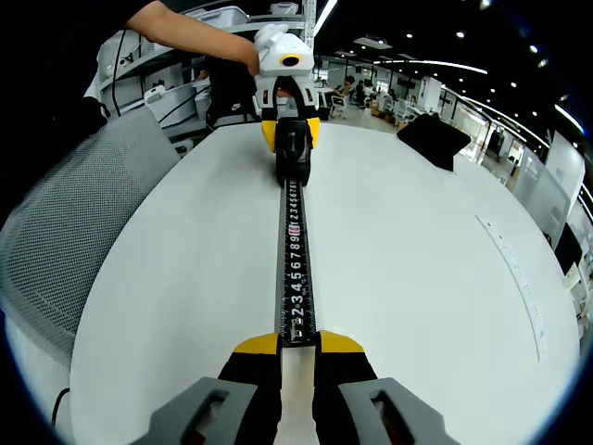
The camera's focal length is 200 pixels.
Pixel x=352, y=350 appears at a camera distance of 8 centimetres.
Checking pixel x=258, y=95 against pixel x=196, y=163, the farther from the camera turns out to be pixel x=196, y=163.
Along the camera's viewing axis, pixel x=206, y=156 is 33 centimetres out.
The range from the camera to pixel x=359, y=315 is 14 centimetres.
